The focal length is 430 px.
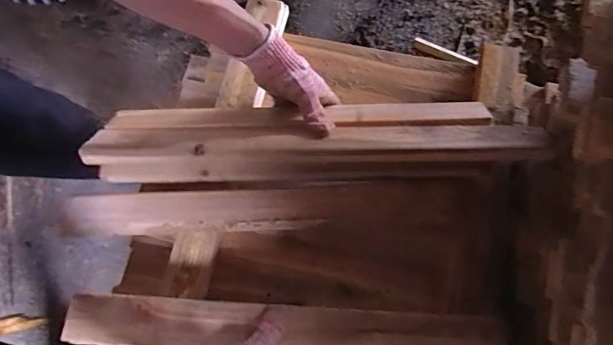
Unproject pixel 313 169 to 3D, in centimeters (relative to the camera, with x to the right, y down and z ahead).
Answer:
(1.0, -0.4, 52.6)

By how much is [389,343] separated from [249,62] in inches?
13.86

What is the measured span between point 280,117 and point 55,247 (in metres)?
0.697

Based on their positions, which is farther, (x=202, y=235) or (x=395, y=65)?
(x=395, y=65)

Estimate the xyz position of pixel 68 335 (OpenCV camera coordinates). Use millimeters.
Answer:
(-261, 180, 506)

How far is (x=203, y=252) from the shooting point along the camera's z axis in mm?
560

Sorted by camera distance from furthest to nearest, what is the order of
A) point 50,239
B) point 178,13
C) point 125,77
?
point 125,77 → point 50,239 → point 178,13

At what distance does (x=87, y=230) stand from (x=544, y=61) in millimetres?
981

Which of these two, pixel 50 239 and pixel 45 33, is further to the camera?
pixel 45 33

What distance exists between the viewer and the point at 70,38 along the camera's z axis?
1.148 m

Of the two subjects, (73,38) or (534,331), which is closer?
(534,331)

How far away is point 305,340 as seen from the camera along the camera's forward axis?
0.470 meters

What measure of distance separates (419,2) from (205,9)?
80.1 centimetres

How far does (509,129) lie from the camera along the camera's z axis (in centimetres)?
50.2

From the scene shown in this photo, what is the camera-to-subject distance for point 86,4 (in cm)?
114.5

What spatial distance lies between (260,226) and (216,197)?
0.065 m

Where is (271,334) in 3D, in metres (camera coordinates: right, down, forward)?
(-0.036, 0.170, 0.459)

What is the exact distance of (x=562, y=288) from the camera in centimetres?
40.9

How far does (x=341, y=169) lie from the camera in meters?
0.520

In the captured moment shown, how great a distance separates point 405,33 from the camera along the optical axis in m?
1.037

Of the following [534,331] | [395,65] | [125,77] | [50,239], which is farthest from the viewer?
[125,77]

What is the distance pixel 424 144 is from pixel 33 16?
3.731 ft

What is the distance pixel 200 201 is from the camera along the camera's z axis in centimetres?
55.3
